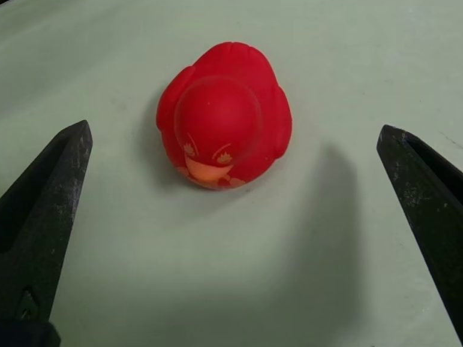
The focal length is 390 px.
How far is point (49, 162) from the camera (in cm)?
9.9
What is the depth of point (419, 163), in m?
0.099
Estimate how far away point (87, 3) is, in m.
0.171
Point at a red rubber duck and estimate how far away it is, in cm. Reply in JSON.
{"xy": [224, 115], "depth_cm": 10.8}
